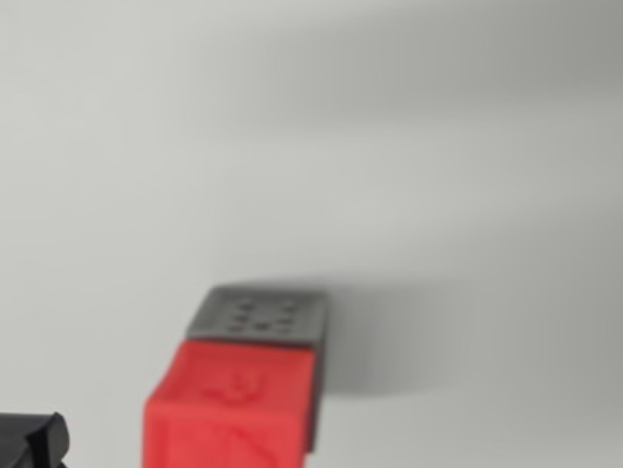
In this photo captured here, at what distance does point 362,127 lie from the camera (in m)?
0.345

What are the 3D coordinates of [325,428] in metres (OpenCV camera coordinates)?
(0.007, 0.096, 0.387)

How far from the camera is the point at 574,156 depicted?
34.0 centimetres

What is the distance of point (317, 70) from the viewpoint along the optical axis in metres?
0.341

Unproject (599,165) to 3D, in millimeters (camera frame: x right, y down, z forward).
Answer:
(129, -31, 340)

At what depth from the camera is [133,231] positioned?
1.208ft

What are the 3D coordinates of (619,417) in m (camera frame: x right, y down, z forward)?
(0.151, 0.091, 0.372)

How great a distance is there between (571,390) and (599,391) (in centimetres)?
1.4

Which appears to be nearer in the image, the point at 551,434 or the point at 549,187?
the point at 549,187

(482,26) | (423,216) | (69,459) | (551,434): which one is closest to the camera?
(482,26)

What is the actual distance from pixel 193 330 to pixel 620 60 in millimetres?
214

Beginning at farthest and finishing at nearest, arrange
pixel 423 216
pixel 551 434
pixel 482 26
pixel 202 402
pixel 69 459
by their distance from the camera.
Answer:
pixel 69 459, pixel 551 434, pixel 423 216, pixel 482 26, pixel 202 402

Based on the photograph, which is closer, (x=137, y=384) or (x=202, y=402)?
(x=202, y=402)

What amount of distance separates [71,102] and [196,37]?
0.062 m

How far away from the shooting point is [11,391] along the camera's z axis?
39.6 cm

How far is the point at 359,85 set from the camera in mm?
341

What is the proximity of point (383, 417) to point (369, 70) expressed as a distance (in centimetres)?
16.8

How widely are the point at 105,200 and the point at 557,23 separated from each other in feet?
0.705

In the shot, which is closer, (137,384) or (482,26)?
(482,26)

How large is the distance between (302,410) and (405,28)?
0.166 meters

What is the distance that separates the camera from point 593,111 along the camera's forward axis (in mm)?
334

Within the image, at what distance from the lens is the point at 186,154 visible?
356mm

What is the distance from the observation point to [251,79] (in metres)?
0.344
